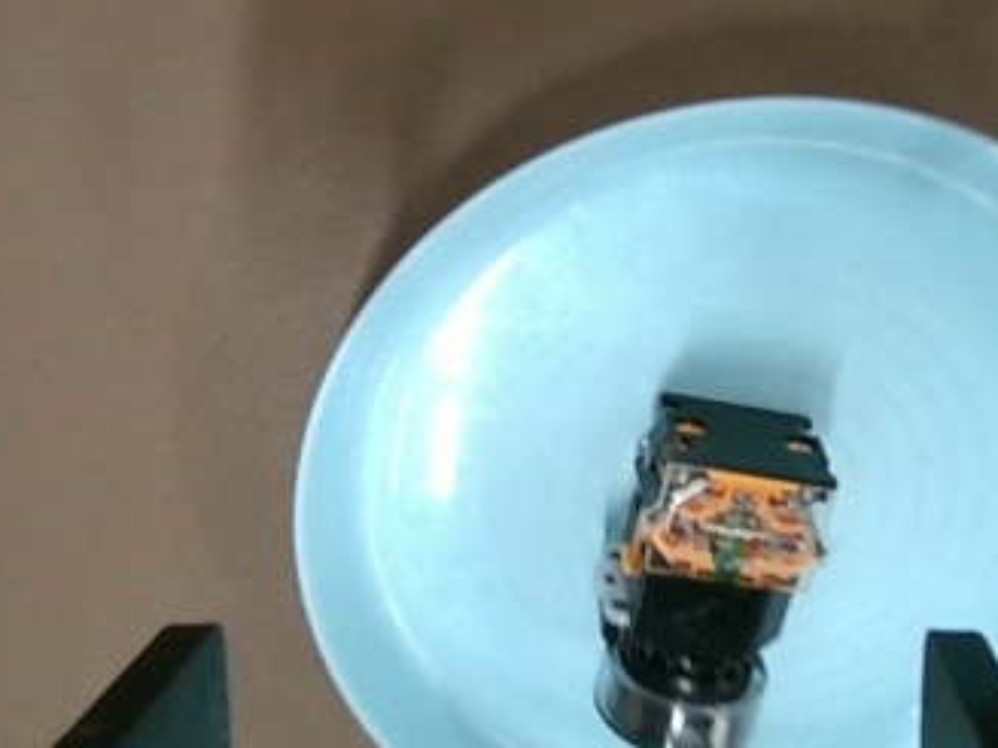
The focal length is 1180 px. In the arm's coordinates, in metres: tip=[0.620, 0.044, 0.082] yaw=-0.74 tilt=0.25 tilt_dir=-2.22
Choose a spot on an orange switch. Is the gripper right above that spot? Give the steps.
Orange switch: pixel (722, 554)
Where the gripper would land: (590, 431)
Error right in the picture ≈ 0.025 m
Error up in the picture ≈ -0.014 m
Picture right, in the arm's axes = (cos(yaw), sin(yaw)) = (cos(-0.74), sin(-0.74)) = (0.738, -0.674)
Picture up, in the arm's axes = (-sin(yaw), cos(yaw)) = (0.674, 0.738)
Move = error right × picture right + error up × picture up = 0.025 × (0.738, -0.674) + (-0.014) × (0.674, 0.738) = (0.009, -0.027) m
Target = tip + move = (0.620, 0.044) + (0.009, -0.027) = (0.629, 0.017) m
Length of the move = √(0.009² + (-0.027)²) = 0.028 m
Lined up (within 0.02 m)? 0.028 ≥ 0.02, so no
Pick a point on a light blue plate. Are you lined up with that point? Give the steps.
Light blue plate: pixel (978, 311)
Where the gripper would land: (590, 431)
Error right in the picture ≈ 0.076 m
Error up in the picture ≈ 0.025 m
Picture right, in the arm's axes = (cos(yaw), sin(yaw)) = (cos(-0.74), sin(-0.74)) = (0.738, -0.674)
Picture up, in the arm's axes = (-sin(yaw), cos(yaw)) = (0.674, 0.738)
Move = error right × picture right + error up × picture up = 0.076 × (0.738, -0.674) + 0.025 × (0.674, 0.738) = (0.073, -0.033) m
Target = tip + move = (0.620, 0.044) + (0.073, -0.033) = (0.693, 0.011) m
Length of the move = √(0.073² + (-0.033)²) = 0.080 m
Lined up (within 0.02 m)? 0.080 ≥ 0.02, so no
